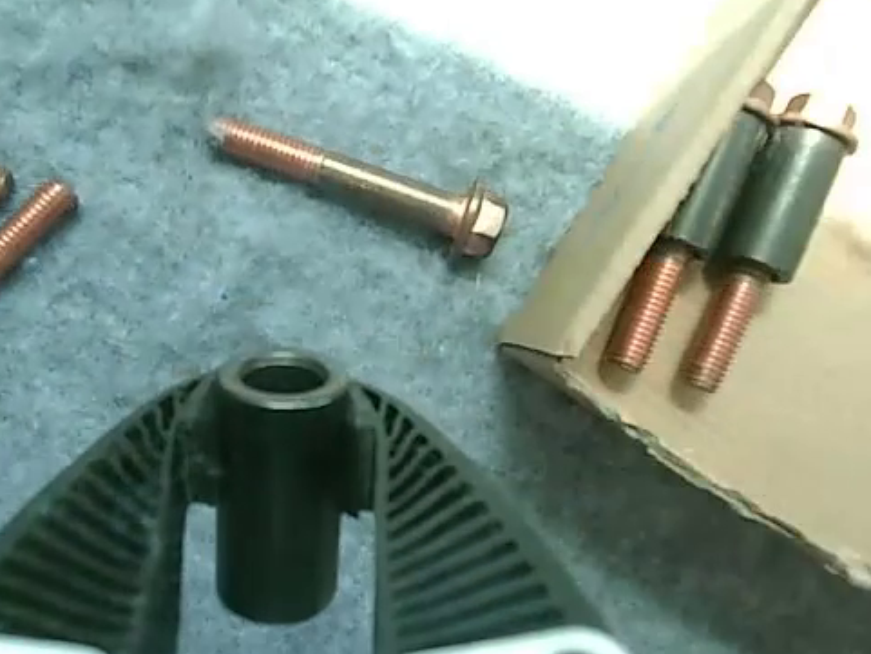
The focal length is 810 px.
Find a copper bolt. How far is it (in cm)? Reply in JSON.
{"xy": [730, 310], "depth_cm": 19.4}
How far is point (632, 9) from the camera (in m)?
0.210
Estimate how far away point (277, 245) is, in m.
0.203
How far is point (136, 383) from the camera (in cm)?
19.9
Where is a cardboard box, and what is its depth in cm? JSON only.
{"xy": [783, 442], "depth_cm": 20.1}
